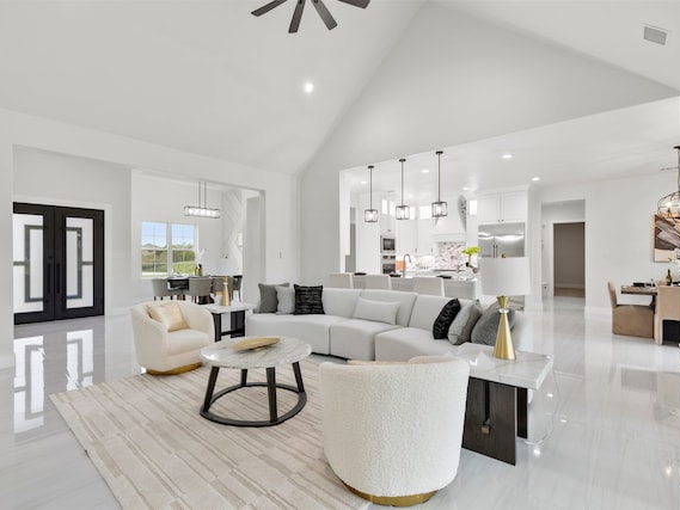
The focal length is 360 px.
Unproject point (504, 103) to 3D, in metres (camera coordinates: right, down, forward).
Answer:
(2.27, -2.10, 5.08)

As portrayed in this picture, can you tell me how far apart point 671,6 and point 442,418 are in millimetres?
3425

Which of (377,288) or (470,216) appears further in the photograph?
(470,216)

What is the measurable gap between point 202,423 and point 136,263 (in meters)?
7.90

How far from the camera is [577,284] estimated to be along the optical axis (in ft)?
41.8

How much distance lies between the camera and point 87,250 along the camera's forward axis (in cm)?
721

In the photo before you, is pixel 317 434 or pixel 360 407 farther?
pixel 317 434

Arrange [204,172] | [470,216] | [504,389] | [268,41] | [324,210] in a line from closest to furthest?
[504,389] < [268,41] < [204,172] < [324,210] < [470,216]

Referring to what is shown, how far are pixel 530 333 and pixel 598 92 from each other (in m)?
3.22

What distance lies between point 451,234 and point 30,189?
9435mm

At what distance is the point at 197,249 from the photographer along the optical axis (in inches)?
415

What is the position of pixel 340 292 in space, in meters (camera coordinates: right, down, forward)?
(-0.01, 0.52, 5.03)

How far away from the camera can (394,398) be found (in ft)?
5.72

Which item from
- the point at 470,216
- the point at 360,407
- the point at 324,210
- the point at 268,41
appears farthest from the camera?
the point at 470,216

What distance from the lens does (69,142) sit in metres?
4.63

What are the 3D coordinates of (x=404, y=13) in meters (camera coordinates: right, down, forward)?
(0.98, -3.73, 5.60)

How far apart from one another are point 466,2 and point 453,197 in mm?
5497

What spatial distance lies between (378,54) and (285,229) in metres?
3.71

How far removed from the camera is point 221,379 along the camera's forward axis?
363 centimetres

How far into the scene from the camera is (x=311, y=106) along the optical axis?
20.7ft

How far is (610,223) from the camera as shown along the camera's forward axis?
8.09 metres

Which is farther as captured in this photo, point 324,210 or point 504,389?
point 324,210

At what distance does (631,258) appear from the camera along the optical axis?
25.8 ft
